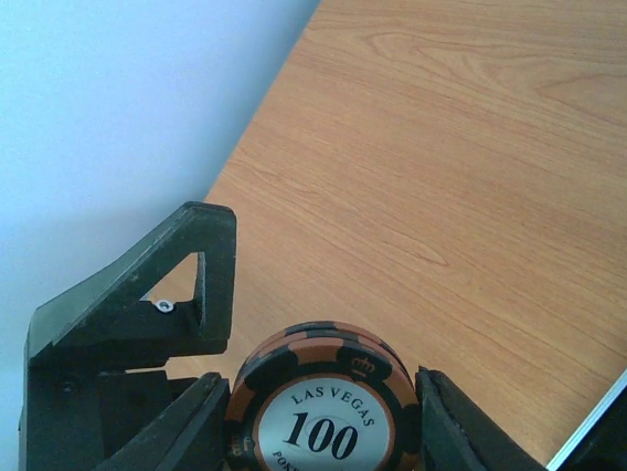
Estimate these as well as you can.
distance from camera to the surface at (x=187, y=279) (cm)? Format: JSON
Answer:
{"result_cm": 54.0}
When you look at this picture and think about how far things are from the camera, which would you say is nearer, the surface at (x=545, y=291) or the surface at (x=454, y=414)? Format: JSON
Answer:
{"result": "surface at (x=454, y=414)"}
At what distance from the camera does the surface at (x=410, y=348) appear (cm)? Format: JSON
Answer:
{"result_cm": 36.3}
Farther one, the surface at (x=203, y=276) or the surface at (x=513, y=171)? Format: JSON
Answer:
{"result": "surface at (x=513, y=171)"}
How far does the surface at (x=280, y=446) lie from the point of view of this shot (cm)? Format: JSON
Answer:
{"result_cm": 8.5}
